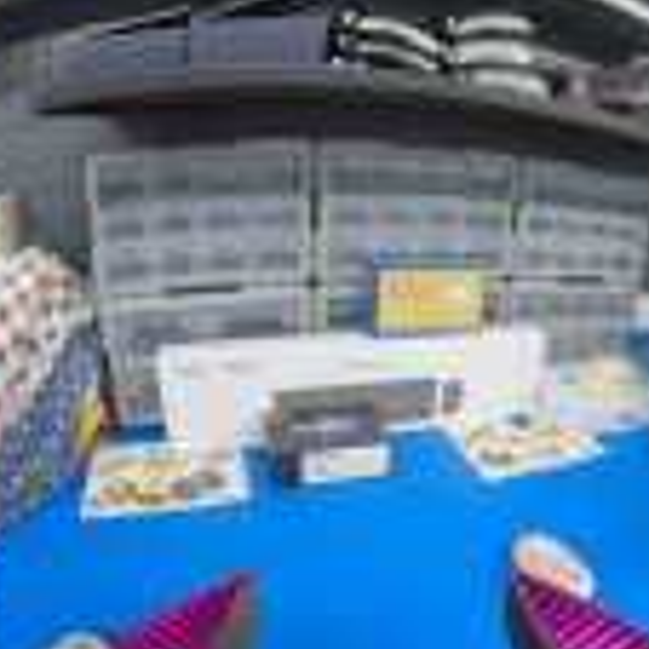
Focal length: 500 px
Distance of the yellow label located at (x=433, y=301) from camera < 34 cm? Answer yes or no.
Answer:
No.
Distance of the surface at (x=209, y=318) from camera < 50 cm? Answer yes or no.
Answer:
No.
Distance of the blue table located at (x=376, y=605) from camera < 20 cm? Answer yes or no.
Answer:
No.
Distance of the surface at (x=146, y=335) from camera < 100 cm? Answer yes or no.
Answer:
Yes.
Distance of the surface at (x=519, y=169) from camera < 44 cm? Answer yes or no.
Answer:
No.
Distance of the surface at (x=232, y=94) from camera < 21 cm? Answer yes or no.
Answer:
No.
